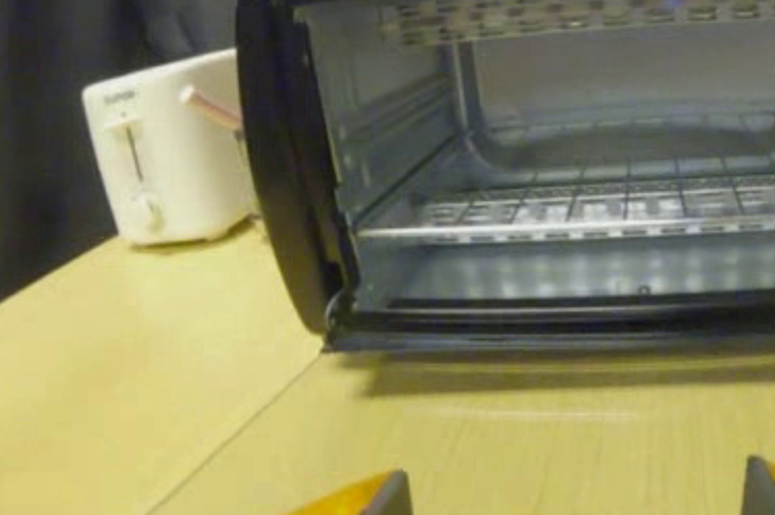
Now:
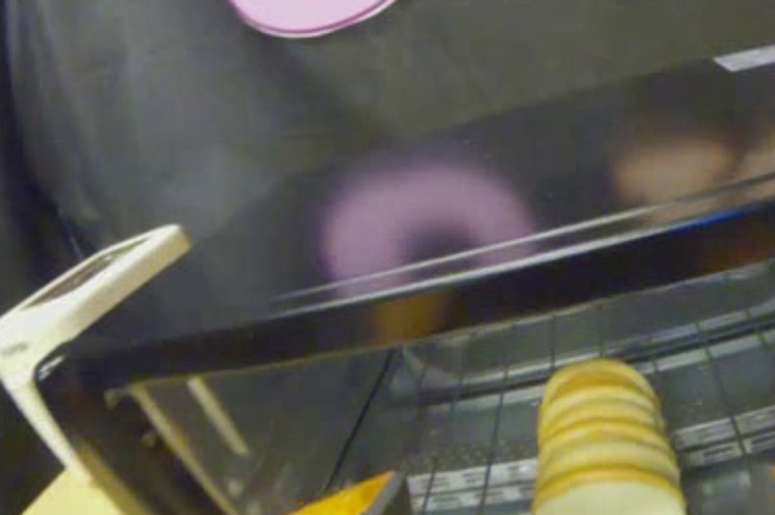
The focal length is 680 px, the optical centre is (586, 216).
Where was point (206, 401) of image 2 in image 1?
[344, 61]
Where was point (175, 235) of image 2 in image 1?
hidden
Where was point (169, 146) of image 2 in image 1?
out of view
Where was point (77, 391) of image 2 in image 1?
[270, 8]
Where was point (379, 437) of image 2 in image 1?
[433, 178]
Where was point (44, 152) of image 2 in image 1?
out of view
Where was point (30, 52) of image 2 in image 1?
out of view
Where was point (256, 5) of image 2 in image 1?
out of view
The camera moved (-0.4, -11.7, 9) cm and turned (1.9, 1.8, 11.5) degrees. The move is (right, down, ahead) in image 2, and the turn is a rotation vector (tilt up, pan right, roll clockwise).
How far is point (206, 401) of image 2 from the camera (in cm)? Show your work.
In image 1: (344, 61)
Lens distortion: too large to triangulate
Depth ≈ 19.2 cm
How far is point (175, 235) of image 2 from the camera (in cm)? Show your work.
In image 1: hidden, so can't triangulate
Depth ≈ 54.4 cm
